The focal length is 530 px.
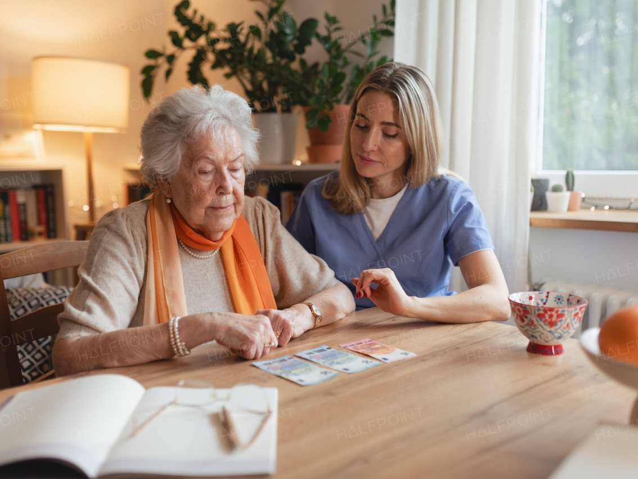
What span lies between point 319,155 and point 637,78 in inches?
53.5

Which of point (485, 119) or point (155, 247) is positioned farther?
point (485, 119)

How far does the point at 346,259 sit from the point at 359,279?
41 cm

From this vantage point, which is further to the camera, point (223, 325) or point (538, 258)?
point (538, 258)

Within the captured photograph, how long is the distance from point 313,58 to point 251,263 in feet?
6.05

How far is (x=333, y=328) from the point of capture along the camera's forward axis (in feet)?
4.30

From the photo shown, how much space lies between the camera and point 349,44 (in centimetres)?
260

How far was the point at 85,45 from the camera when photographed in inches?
140

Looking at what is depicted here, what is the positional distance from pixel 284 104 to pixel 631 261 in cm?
176

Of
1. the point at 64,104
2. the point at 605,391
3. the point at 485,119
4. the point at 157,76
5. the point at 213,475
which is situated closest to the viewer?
the point at 213,475

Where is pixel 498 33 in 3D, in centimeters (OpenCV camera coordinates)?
(67, -77, 197)

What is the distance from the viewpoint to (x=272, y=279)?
1512mm

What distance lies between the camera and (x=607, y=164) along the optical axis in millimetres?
2067

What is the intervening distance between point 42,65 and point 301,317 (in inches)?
102

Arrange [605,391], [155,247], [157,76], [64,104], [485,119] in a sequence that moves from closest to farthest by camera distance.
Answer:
1. [605,391]
2. [155,247]
3. [485,119]
4. [64,104]
5. [157,76]

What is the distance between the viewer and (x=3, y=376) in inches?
55.1

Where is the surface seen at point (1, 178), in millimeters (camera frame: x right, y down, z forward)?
(-1874, -358, 3183)

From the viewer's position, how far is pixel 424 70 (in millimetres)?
2225

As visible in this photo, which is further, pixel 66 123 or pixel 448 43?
pixel 66 123

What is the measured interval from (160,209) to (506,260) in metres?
1.31

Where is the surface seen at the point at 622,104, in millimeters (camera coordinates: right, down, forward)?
(1148, -512, 1980)

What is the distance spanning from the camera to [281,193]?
2.80 meters

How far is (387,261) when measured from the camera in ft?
5.51
